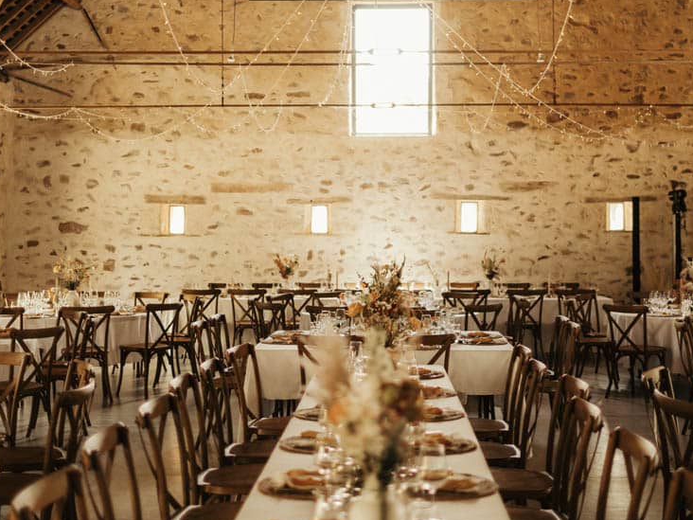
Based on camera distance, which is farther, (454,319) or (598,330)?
(598,330)

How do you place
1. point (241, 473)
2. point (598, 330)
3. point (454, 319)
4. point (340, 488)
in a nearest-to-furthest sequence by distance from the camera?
point (340, 488)
point (241, 473)
point (454, 319)
point (598, 330)

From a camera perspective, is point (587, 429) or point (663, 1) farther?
point (663, 1)

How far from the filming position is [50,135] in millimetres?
13500

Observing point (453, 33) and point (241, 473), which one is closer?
point (241, 473)

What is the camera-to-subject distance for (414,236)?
13.3 m

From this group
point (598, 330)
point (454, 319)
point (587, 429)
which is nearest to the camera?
point (587, 429)

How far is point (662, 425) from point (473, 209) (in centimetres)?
932

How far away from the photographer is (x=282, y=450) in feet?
11.0

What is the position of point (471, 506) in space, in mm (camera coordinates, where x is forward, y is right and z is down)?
(2697, 367, 718)

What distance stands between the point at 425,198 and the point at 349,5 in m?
3.06

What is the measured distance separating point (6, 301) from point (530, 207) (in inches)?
282

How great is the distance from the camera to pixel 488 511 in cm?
265

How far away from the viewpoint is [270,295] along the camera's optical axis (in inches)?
457

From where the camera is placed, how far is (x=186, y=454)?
152 inches

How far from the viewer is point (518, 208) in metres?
13.2

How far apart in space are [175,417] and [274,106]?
9.90m

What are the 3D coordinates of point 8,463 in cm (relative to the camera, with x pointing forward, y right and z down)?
(454, -164, 99)

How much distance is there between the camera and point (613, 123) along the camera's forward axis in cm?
1310

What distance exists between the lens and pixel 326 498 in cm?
210

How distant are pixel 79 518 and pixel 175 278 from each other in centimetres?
1086

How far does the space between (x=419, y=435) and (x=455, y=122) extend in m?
11.0

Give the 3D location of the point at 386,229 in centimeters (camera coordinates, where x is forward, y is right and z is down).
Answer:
(1326, 59, -44)
